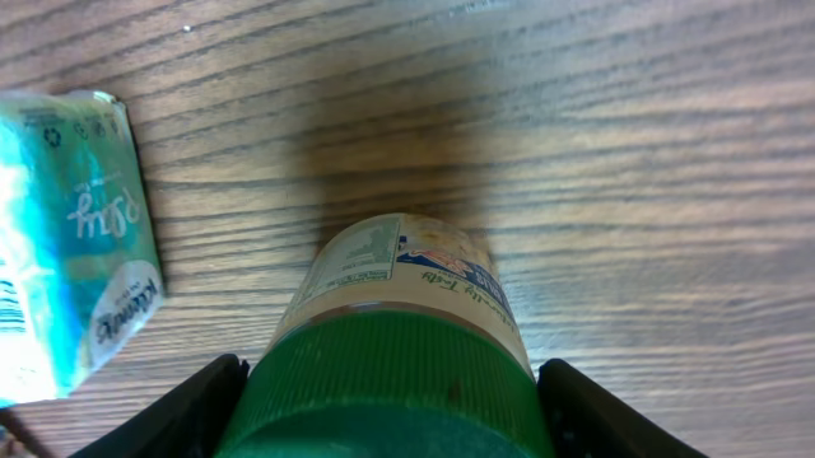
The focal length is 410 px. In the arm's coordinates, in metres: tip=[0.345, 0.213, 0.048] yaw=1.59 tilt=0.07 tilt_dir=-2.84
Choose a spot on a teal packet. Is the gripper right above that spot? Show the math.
Teal packet: at (80, 271)
Where the gripper would land: (407, 272)
Error right in the image: about -0.084 m
Error up in the image: about 0.018 m
Image right, in the arm's axes = (cos(yaw), sin(yaw)) = (cos(1.59), sin(1.59)) = (-0.019, 1.000)
Image up, in the arm's axes = (-sin(yaw), cos(yaw)) = (-1.000, -0.019)
Move = error right * image right + error up * image up = -0.084 * (-0.019, 1.000) + 0.018 * (-1.000, -0.019) = (-0.016, -0.084) m
Goal = tip + move = (0.345, 0.213) + (-0.016, -0.084) = (0.329, 0.129) m
Length of the move = sqrt((-0.016)^2 + (-0.084)^2) = 0.086 m
Lined up (within 0.02 m)? 0.086 >= 0.02, so no
